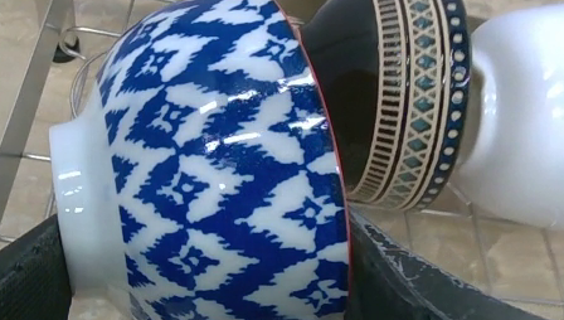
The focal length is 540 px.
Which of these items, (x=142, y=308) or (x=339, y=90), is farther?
(x=339, y=90)

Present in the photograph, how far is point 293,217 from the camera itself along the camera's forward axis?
106mm

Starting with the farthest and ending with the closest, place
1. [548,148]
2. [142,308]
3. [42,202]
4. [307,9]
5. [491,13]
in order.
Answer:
[491,13]
[307,9]
[42,202]
[548,148]
[142,308]

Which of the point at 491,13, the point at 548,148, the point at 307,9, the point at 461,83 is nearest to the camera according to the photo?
the point at 461,83

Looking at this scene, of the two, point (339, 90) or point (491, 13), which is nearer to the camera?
point (339, 90)

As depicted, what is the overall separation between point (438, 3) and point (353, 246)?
0.134 metres

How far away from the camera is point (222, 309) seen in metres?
0.110

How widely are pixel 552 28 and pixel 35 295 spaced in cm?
23.1

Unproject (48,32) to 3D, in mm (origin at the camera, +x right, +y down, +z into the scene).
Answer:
(-116, -63, 258)

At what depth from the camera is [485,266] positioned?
1.068 feet

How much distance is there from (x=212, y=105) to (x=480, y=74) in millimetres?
175

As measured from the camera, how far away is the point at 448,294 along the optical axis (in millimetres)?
91

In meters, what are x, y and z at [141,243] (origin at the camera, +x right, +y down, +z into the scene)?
(-0.028, 0.017, 0.107)

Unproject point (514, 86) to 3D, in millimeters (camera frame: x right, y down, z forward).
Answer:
(99, -32, 237)

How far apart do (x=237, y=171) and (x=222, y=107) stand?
0.043 feet

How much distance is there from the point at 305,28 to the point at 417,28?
5.6 cm

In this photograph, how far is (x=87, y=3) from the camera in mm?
356

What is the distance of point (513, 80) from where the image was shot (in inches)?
9.37

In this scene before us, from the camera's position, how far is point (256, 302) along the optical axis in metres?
0.109

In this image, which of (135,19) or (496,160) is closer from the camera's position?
(496,160)

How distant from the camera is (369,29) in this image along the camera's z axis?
0.214 meters

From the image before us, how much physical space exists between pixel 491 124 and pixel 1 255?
0.203 m

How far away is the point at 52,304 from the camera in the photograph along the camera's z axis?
0.111m
